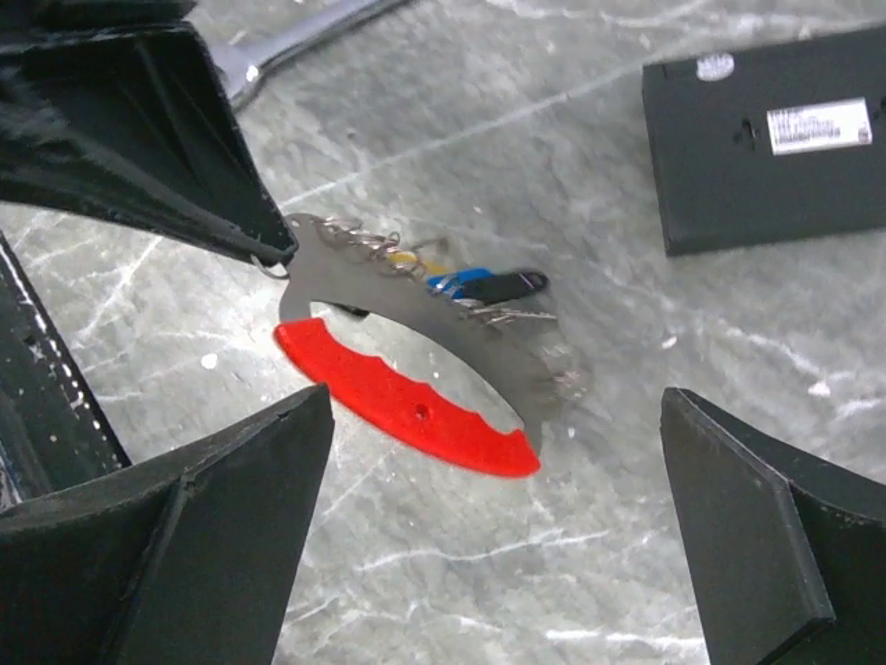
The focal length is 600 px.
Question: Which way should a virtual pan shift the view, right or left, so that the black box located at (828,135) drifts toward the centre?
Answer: right

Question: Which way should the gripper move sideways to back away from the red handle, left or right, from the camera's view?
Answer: right

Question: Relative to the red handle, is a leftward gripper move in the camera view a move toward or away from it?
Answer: toward

